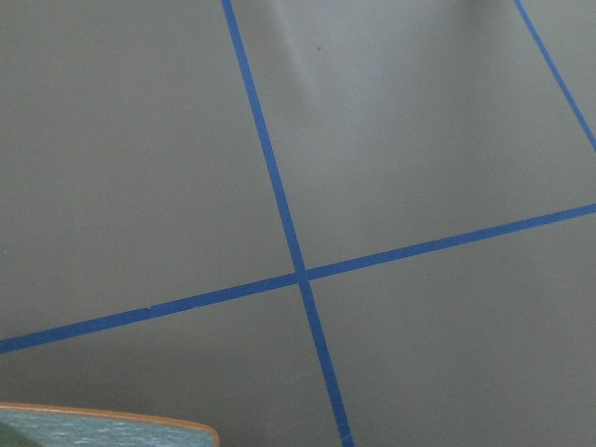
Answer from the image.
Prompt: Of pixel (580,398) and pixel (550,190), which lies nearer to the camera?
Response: Pixel (580,398).

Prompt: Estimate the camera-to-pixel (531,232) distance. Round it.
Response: ~46 centimetres.

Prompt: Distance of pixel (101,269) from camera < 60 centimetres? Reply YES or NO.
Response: YES.

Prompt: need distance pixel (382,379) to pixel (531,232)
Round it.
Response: ~23 centimetres.

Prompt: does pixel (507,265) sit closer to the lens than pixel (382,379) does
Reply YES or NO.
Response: NO.

